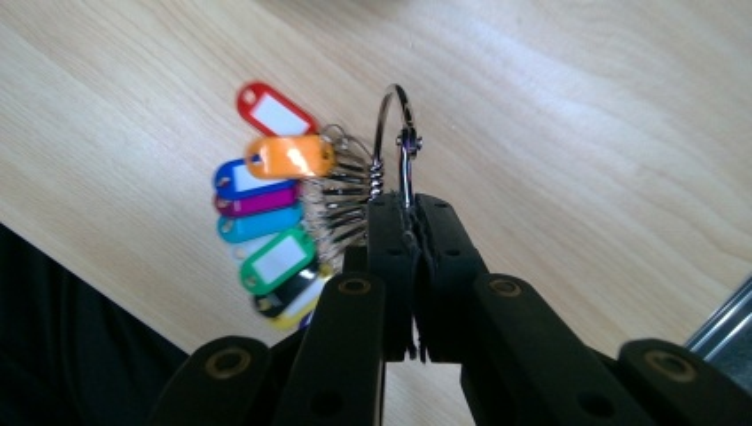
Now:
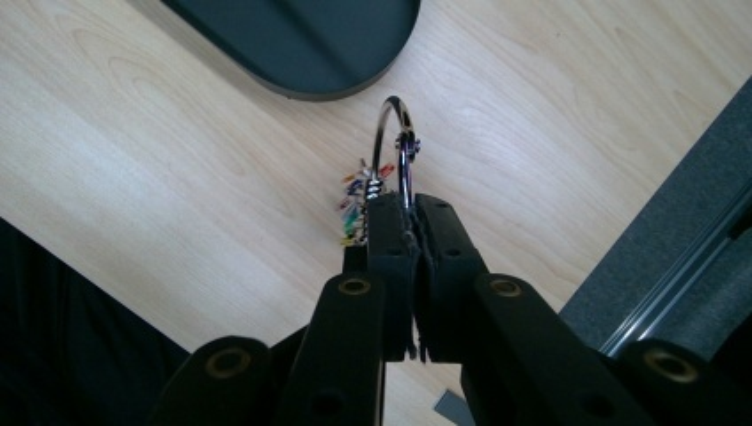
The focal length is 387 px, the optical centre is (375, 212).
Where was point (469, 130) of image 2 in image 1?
[585, 27]
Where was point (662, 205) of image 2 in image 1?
out of view
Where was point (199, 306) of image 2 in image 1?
[201, 296]
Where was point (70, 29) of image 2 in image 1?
out of view
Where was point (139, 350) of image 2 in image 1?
[144, 346]
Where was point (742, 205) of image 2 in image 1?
out of view
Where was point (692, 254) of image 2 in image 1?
out of view
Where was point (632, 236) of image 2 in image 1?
hidden
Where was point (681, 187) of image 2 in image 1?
out of view
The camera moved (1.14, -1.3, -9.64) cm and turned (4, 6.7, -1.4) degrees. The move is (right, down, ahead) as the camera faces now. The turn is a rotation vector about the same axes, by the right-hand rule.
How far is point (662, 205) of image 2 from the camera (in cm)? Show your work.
Same point in image 1: out of view, so can't triangulate
Estimated depth ≈ 109.9 cm
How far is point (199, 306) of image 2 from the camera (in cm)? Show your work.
Same point in image 1: (201, 296)
Lens distortion: small
Corrected for the turn = (201, 296) rotated by (-4, -6.7, 1.4) degrees = (137, 326)
Shift in x = 137 - 199 = -62 px
Pixels from centre = 137 - 375 = -238 px
Depth = (focal length * move right - pixels from centre * move ahead) / shift = (387 * 1.14 - (-238) * (-9.64)) / (-62) = (441.18 - 2294.32) / (-62) = -1853.14 / (-62) = 29.9 cm
